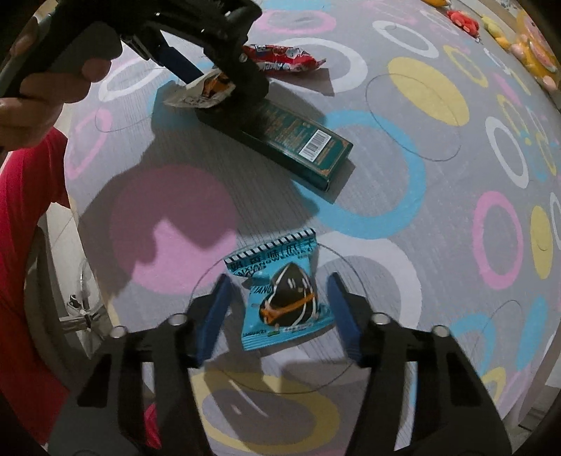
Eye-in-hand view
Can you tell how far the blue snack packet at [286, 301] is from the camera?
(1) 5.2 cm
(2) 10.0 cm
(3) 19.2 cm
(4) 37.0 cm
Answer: (2) 10.0 cm
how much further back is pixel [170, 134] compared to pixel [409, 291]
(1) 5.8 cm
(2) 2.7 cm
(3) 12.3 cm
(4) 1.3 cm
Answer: (2) 2.7 cm
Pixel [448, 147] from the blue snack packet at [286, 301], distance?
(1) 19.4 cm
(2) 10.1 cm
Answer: (1) 19.4 cm
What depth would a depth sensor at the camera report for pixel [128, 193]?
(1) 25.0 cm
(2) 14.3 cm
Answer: (2) 14.3 cm
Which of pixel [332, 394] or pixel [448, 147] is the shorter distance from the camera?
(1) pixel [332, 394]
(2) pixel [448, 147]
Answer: (1) pixel [332, 394]
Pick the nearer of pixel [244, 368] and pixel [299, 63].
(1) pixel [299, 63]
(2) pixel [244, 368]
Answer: (2) pixel [244, 368]
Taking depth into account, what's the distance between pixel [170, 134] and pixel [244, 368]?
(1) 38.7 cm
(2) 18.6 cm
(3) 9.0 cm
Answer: (2) 18.6 cm
